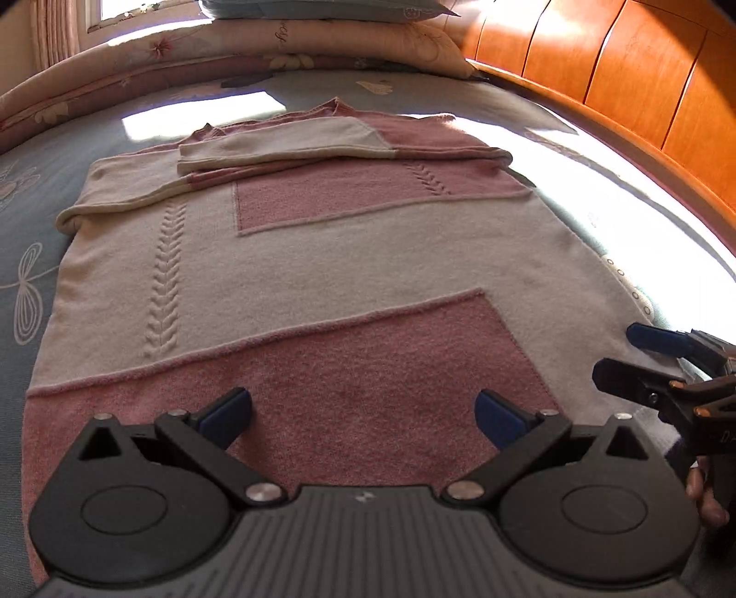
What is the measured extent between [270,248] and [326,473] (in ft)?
0.480

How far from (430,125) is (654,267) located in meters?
0.337

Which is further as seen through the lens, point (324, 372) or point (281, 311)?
point (281, 311)

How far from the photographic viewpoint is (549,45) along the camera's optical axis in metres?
0.655

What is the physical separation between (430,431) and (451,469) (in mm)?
21

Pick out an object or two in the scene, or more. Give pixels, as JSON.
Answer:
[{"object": "blue patterned bedsheet", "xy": [28, 258]}, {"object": "orange wooden headboard", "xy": [644, 88]}]

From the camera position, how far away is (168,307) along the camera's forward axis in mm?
177

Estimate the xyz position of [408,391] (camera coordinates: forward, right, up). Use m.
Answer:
(0.159, 0.021, -0.039)

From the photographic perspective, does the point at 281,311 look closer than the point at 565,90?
Yes

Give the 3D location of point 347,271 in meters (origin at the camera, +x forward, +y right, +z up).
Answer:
(0.210, -0.010, 0.024)

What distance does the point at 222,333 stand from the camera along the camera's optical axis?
0.557ft

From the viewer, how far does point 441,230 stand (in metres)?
0.249

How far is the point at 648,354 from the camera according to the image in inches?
7.55

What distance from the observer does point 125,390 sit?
140mm

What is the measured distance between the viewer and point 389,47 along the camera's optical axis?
762 mm

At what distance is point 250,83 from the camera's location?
639mm

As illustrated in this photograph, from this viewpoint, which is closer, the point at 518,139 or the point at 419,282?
the point at 419,282

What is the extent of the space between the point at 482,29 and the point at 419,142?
1.035 m
